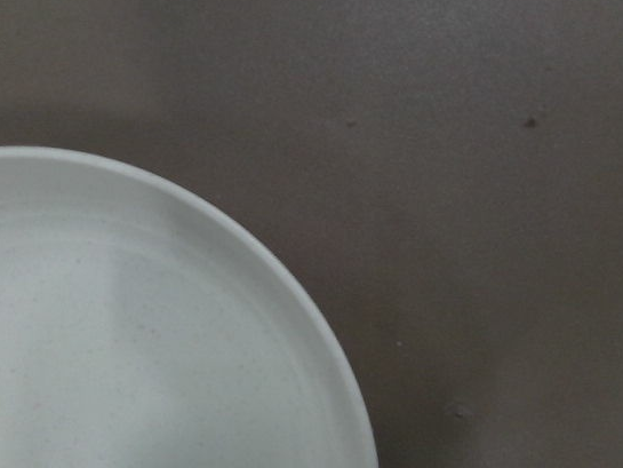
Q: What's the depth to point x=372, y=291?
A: Close to 169 mm.
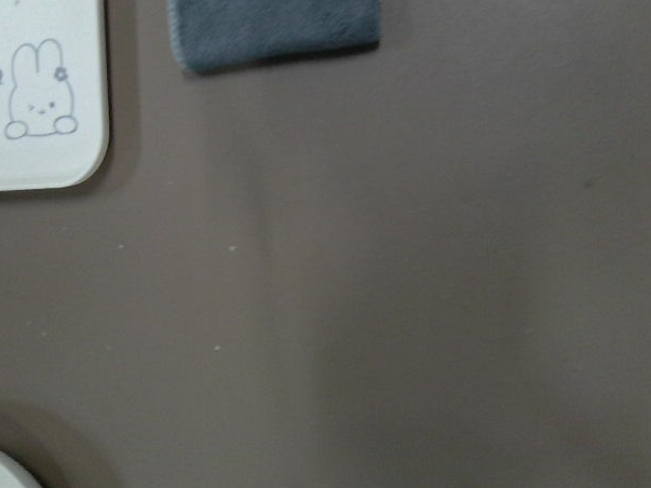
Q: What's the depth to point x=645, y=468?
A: Close to 253 mm.
